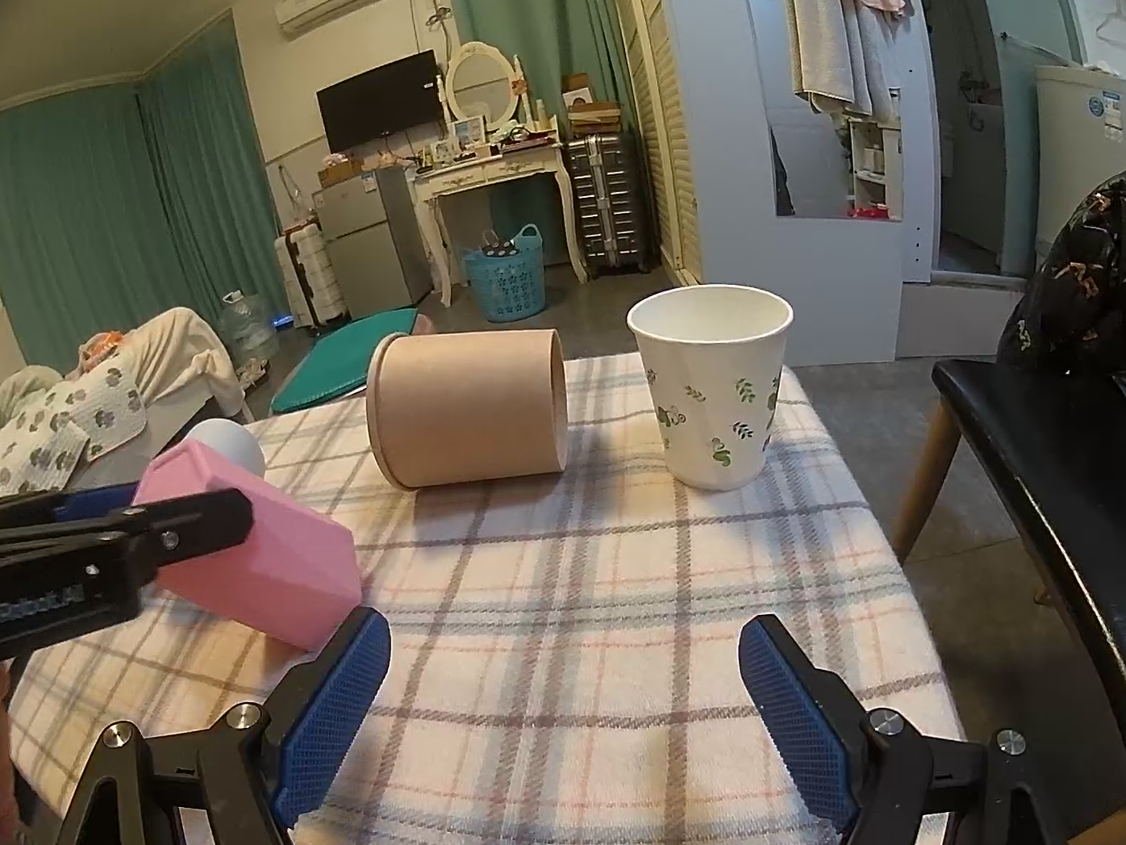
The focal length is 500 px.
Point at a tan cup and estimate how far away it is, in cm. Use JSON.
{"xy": [456, 408], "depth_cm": 22.2}
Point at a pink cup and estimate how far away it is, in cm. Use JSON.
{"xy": [291, 583], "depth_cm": 16.9}
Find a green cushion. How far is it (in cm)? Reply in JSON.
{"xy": [335, 365], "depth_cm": 62.4}
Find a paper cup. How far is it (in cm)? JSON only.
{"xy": [712, 346], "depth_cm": 17.8}
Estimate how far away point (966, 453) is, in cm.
91.4
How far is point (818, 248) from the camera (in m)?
1.094
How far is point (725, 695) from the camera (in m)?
0.150
